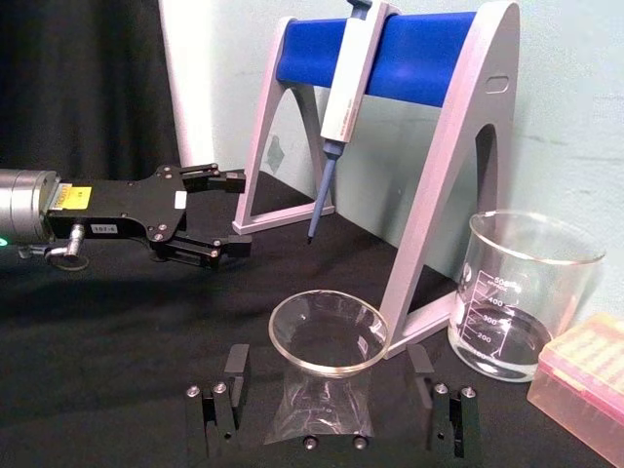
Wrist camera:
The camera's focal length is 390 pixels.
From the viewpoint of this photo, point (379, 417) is 280 millimetres away.
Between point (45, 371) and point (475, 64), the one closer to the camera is point (475, 64).
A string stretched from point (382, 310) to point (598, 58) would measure 257 millimetres.
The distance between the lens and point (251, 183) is 515 millimetres.
